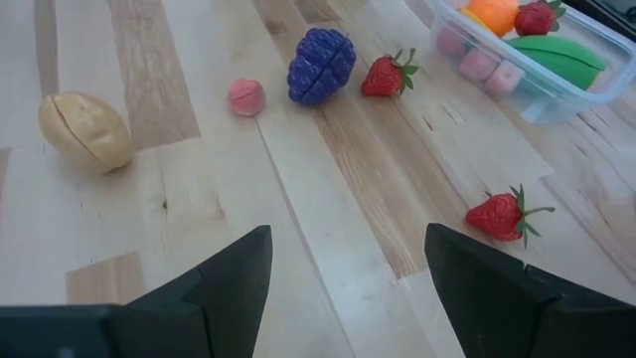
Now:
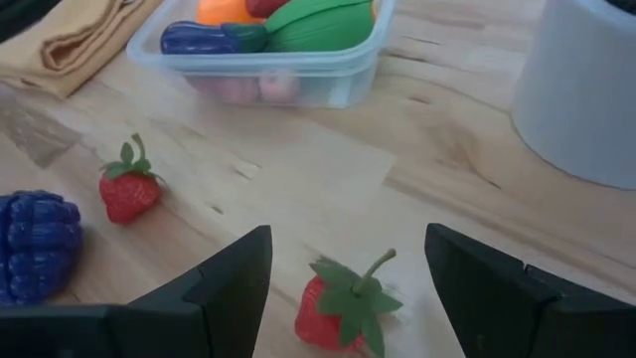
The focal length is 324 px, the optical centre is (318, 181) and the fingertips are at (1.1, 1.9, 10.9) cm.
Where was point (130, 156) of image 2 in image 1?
[403, 58]
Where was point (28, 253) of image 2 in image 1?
[331, 73]
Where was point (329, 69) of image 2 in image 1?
[560, 91]
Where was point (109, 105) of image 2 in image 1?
[364, 11]
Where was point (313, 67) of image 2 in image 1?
[549, 82]
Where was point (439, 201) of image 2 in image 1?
[570, 210]
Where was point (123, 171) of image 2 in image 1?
[400, 65]
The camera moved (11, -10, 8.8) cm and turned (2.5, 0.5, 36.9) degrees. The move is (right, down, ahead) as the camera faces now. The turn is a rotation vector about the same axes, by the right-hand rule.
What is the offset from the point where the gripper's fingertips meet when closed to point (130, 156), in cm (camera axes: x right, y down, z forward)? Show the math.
In image 1: (403, 58)
Lens distortion: small
Corrected for the turn = (403, 58) rotated by (-2.5, -0.5, -36.9) degrees = (314, 48)
Parallax in x = 314 - 130 = 184 px
Pixels from centre = 314 - 318 = -4 px
Depth = (focal length · move right - pixels from centre · move ahead) / parallax = (324 · 11 - (-4) · 8.8) / 184 = (3564 - (-35.2)) / 184 = 3599.2 / 184 = 19.6 cm
Right of the camera = (x - centre x) · depth / focal length = (130 - 318) · 19.6 / 324 = -11.4 cm
Down from the camera = (y - centre y) · depth / focal length = (156 - 181) · 19.6 / 324 = -1.5 cm
From the fingertips = (right, down, depth) - fingertips = (-11.4, -1.5, 19.6) - (1.1, 1.9, 10.9) = (-12.5, -3.4, 8.7) cm
Would closing now pinch that exact spot? no
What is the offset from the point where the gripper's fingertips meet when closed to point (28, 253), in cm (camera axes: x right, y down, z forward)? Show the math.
In image 1: (331, 73)
Lens distortion: small
Corrected for the turn = (331, 73) rotated by (-2.5, -0.5, -36.9) degrees = (266, 102)
Parallax in x = 266 - 28 = 238 px
Pixels from centre = 266 - 318 = -52 px
Depth = (focal length · move right - pixels from centre · move ahead) / parallax = (324 · 11 - (-52) · 8.8) / 238 = (3564 - (-457.6)) / 238 = 4021.6 / 238 = 16.9 cm
Right of the camera ≈ -15.4 cm
Down from the camera ≈ 3.8 cm
From the fingertips = (right, down, depth) - fingertips = (-15.4, 3.8, 16.9) - (1.1, 1.9, 10.9) = (-16.5, 1.9, 6.0) cm
Would closing now pinch that exact spot? no
